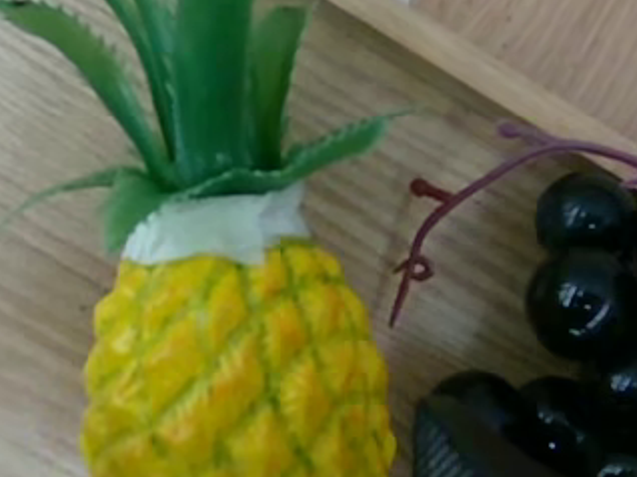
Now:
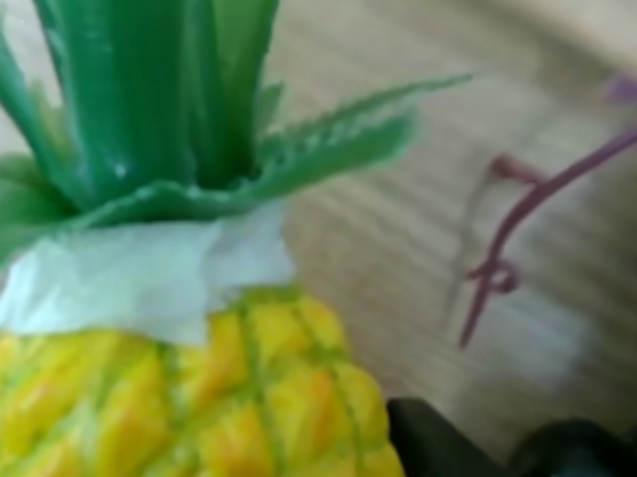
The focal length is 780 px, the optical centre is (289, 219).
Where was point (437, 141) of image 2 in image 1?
[373, 165]
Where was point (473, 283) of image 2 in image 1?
[399, 274]
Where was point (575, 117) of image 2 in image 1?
[473, 149]
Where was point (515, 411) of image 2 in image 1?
[431, 373]
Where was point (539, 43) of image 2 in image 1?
[449, 93]
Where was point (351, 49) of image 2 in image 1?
[308, 93]
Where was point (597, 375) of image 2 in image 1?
[492, 344]
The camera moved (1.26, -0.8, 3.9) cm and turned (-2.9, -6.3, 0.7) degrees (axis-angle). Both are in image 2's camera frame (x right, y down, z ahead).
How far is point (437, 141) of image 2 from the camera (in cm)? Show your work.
In image 1: (373, 165)
Lens distortion: small
Without the rotation = (373, 165) rotated by (2.9, 6.3, -0.7) degrees = (461, 122)
Disparity in x = 461 - 437 = 24 px
Pixels from centre = 461 - 289 = 172 px
Depth = (focal length * move right - pixels from centre * move ahead) / disparity = (780 * 1.26 - 172 * 3.9) / 24 = (982.8 - 670.8) / 24 = 312 / 24 = 13.0 cm
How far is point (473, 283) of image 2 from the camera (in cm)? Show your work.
In image 1: (399, 274)
Lens distortion: small
Without the rotation = (399, 274) rotated by (2.9, 6.3, -0.7) degrees = (488, 233)
Disparity in y = 233 - 283 = -50 px
Pixels from centre = 233 - 219 = 14 px
Depth = (focal length * move down - pixels from centre * move ahead) / disparity = (780 * (-0.8) - 14 * 3.9) / (-50) = (-624 - 54.6) / (-50) = -678.6 / (-50) = 13.6 cm
